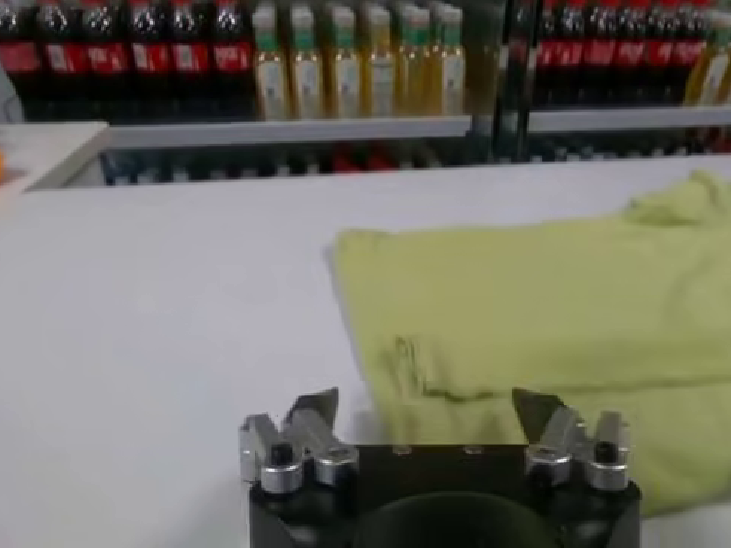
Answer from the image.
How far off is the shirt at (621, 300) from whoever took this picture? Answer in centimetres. 32.4 cm.
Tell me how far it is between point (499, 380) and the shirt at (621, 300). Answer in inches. 5.0 in.
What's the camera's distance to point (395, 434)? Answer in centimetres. 23.9 cm.
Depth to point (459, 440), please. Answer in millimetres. 233 mm.
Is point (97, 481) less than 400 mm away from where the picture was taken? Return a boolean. True
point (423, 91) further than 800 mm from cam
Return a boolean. True
